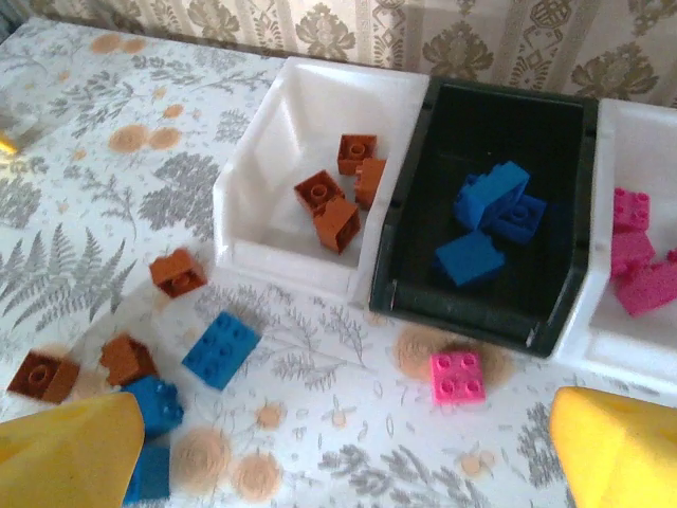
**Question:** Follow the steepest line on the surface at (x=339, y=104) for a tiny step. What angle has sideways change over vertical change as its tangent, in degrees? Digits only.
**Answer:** 3

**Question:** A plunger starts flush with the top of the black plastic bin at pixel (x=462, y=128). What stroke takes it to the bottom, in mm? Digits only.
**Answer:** 77

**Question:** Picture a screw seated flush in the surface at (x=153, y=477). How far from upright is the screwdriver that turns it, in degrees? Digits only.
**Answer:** 73

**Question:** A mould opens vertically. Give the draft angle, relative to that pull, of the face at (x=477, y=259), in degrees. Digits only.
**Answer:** 88

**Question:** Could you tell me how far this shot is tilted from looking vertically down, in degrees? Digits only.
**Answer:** 28

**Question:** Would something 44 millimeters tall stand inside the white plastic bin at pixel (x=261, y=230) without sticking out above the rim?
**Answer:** yes

